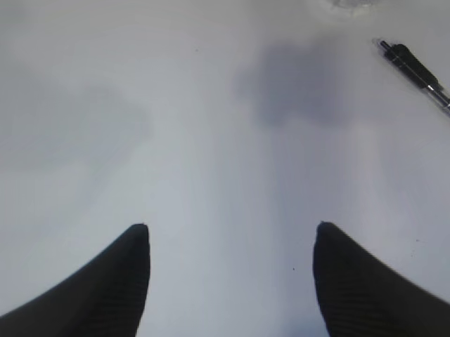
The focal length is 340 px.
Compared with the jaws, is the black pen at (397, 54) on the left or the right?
right

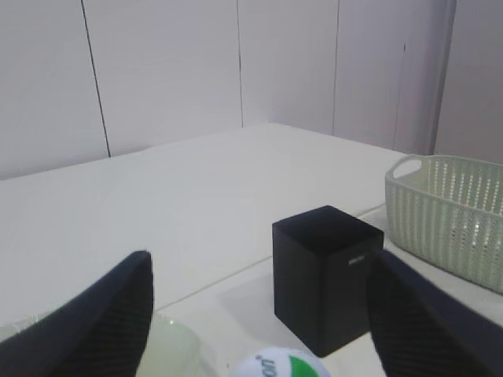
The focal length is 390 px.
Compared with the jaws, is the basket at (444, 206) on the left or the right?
right

